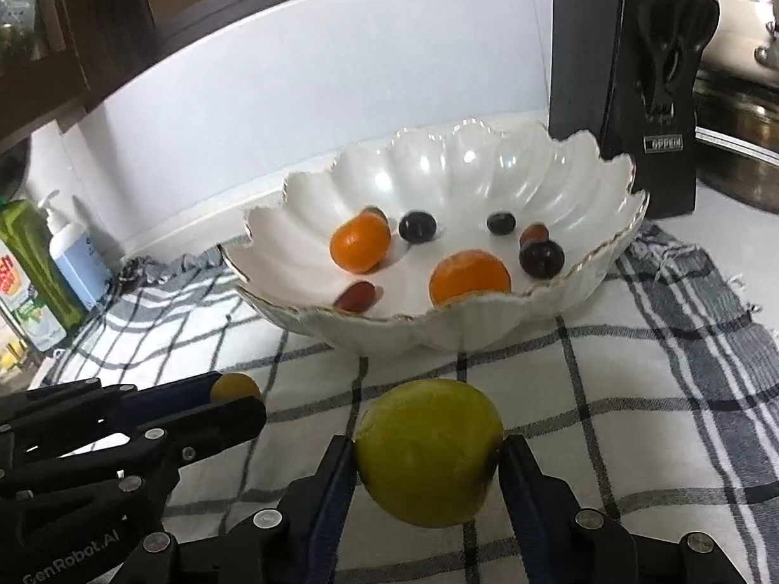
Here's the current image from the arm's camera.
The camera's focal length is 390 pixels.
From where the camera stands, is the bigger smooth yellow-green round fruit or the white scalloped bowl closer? The bigger smooth yellow-green round fruit
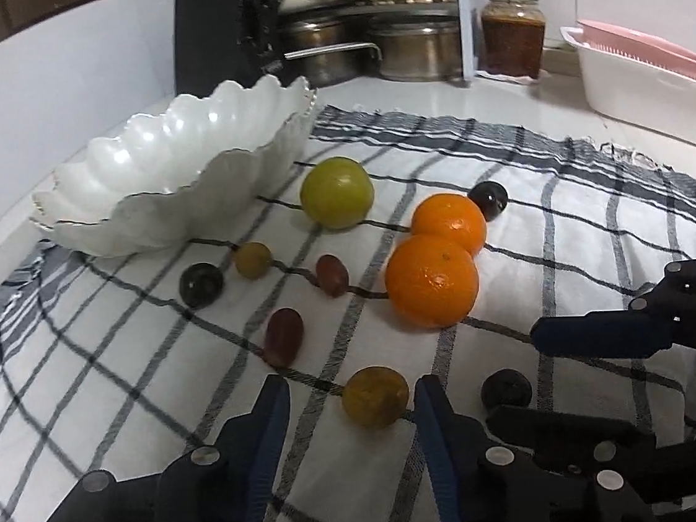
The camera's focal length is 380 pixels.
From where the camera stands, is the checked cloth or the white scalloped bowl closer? The checked cloth
